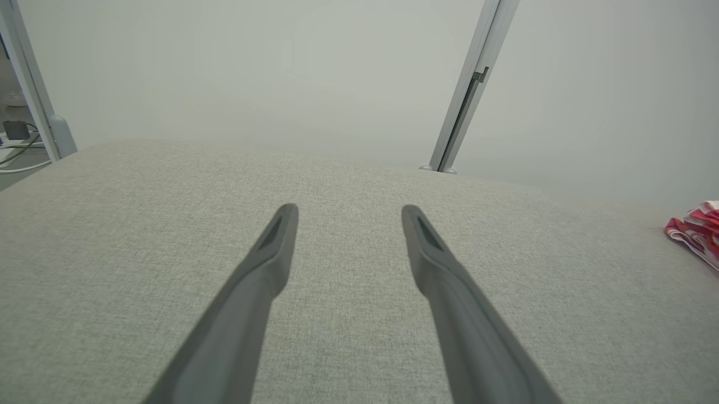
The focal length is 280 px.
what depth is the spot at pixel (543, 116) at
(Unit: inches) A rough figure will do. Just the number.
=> 27
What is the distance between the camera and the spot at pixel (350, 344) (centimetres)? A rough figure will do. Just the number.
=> 18
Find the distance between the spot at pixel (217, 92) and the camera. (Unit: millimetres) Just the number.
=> 645
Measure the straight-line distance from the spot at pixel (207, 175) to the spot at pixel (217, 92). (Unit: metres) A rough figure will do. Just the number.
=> 0.42
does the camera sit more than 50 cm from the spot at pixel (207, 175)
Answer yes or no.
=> No.
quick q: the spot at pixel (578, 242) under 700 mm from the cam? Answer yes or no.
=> Yes.
